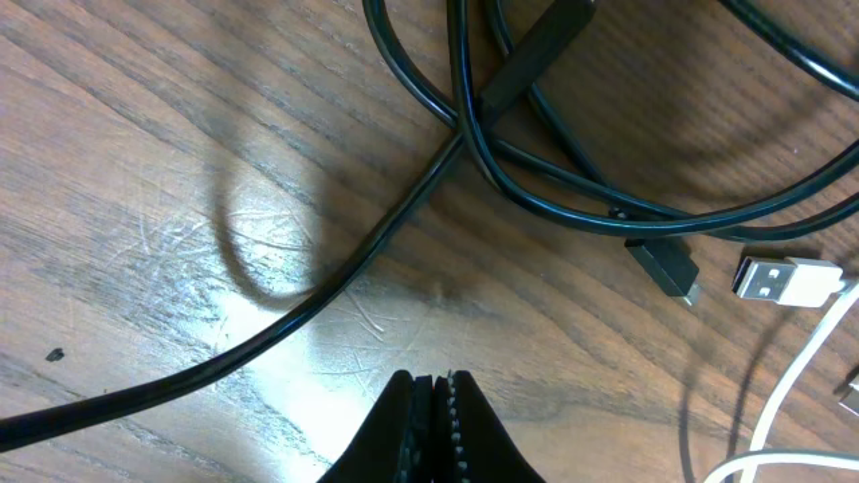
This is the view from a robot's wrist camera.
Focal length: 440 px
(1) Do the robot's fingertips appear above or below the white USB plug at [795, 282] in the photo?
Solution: below
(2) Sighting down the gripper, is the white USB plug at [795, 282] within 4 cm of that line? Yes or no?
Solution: no
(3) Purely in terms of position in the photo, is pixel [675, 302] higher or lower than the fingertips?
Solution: higher
